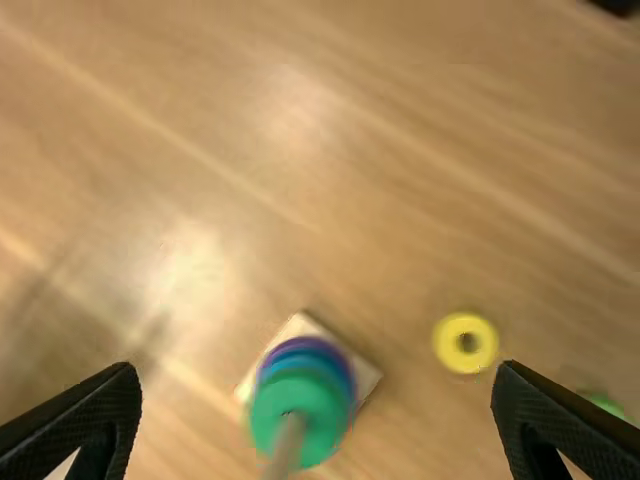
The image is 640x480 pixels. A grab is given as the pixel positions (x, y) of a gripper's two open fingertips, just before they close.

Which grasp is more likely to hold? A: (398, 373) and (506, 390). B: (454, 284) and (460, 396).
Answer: B

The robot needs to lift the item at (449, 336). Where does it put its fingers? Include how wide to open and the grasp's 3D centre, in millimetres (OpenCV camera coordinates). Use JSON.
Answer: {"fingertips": [[441, 377], [479, 303]], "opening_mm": 67, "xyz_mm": [118, 79, 312]}

